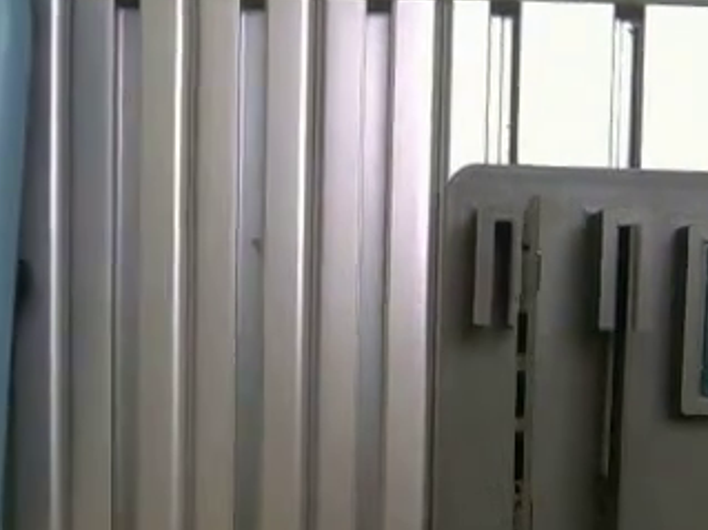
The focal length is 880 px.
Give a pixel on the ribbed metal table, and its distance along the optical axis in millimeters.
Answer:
(245,360), 288 millimeters

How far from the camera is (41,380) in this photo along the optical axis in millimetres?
291

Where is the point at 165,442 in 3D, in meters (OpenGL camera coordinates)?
(-0.061, -0.058, -0.287)

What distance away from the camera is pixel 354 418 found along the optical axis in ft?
0.924

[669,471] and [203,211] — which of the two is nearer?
[669,471]

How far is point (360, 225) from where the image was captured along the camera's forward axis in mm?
286

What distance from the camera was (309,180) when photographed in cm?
28.8

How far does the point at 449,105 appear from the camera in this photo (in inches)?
11.18

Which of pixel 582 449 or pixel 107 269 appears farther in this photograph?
pixel 107 269

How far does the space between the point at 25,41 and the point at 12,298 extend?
7.2 centimetres

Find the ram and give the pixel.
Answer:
(522, 402)

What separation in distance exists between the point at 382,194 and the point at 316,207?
22 mm

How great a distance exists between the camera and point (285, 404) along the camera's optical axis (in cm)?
28.4

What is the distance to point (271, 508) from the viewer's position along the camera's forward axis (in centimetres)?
28.2

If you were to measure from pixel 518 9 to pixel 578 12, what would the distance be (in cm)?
1.9

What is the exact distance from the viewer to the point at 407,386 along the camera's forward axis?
280 mm

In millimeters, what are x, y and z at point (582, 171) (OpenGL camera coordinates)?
(72, 29, -272)

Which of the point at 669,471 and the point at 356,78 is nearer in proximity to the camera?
the point at 669,471

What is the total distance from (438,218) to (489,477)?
0.278 feet
